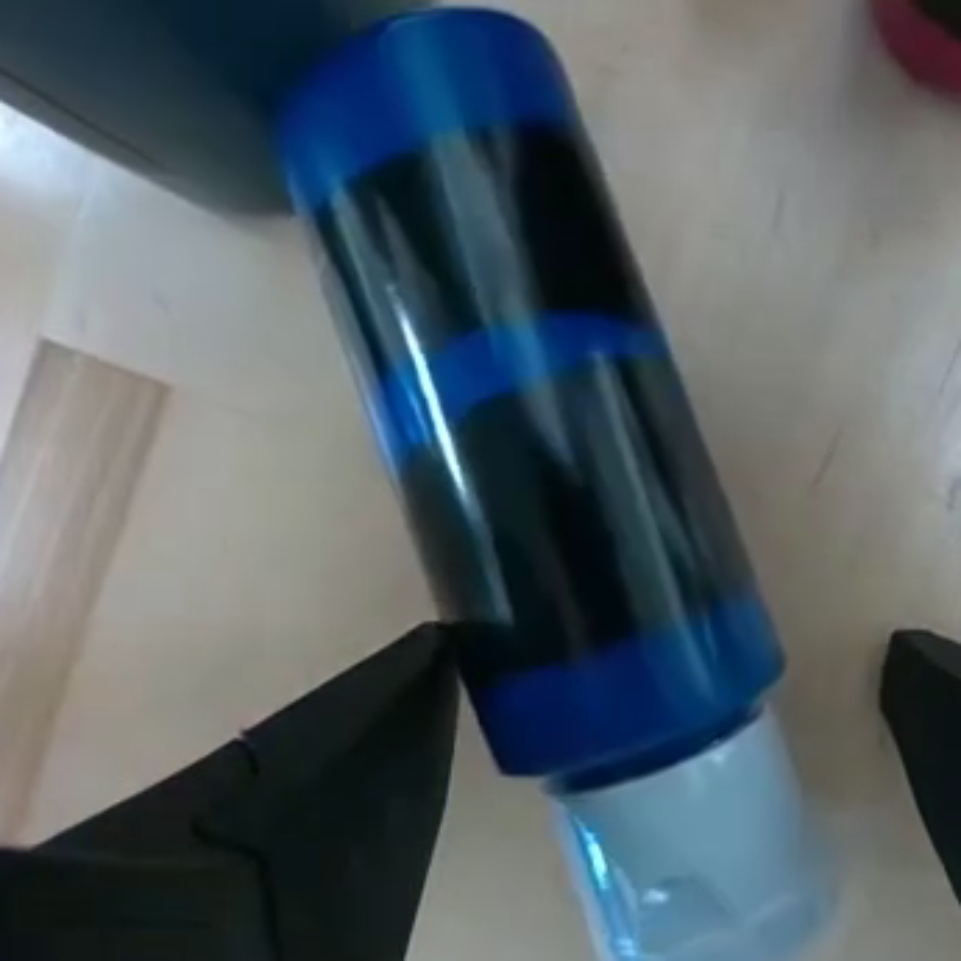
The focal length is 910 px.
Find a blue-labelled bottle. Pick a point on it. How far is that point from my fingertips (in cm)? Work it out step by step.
Where the fingertips would meet: at (679, 664), depth: about 11.0 cm
Blue-labelled bottle: at (547, 461), depth: about 8.8 cm
Ahead = object depth - fingertip depth = 8.8 - 11.0 = -2.2 cm
Right of the fingertips: about -1.5 cm
Down from the fingertips: about -2.4 cm
Distance = sqrt(ahead^2 + right^2 + down^2) = sqrt((-2.2)^2 + (-1.5)^2 + (-2.4)^2) = 3.6 cm
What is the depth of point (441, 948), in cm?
12.0
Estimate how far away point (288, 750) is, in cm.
7.2
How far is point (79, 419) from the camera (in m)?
0.127
